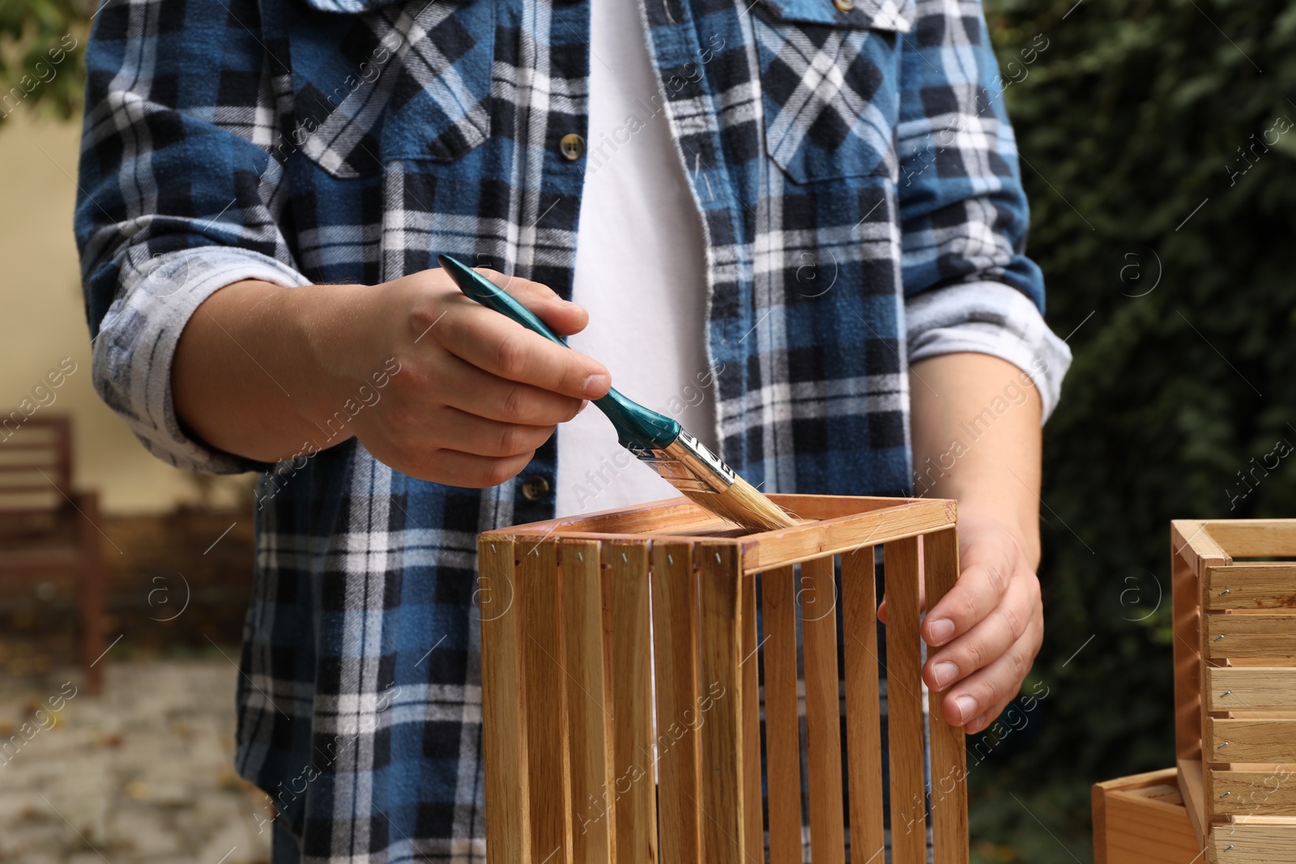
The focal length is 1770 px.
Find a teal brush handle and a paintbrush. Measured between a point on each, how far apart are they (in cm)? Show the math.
Teal brush handle: pixel (611, 406), depth ≈ 81.3 cm
Paintbrush: pixel (647, 429), depth ≈ 80.6 cm
Offset across the image ≈ 2.0 cm
Depth offset = 81.3 - 80.6 = 0.7 cm
Distance = √(offset across the image² + depth offset²) = √(2.0² + 0.7²) = 2.1 cm
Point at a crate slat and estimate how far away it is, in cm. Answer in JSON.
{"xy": [844, 533], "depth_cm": 83.5}
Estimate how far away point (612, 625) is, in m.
0.80
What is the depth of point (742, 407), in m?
1.11
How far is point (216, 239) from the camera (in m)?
1.00
